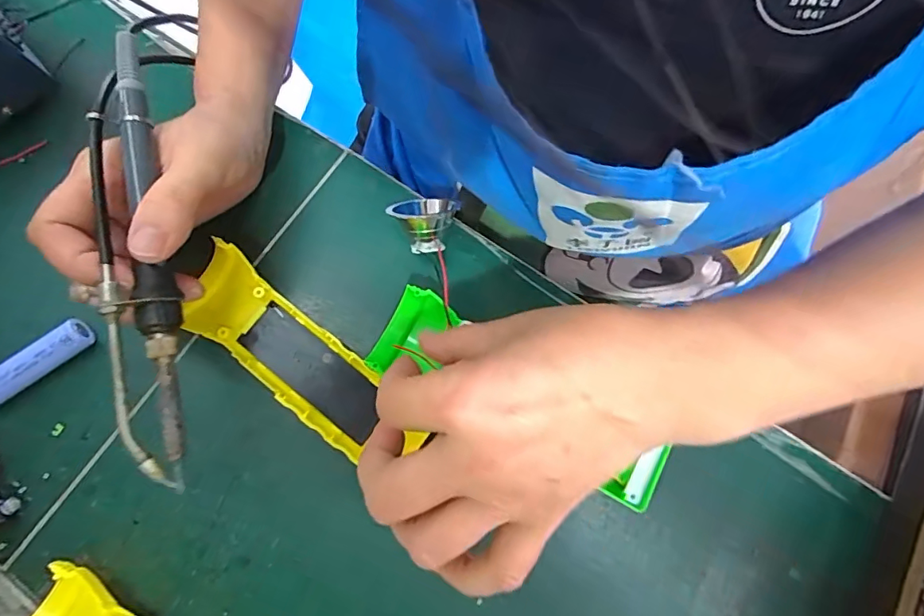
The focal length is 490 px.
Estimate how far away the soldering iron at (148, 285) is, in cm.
22.0
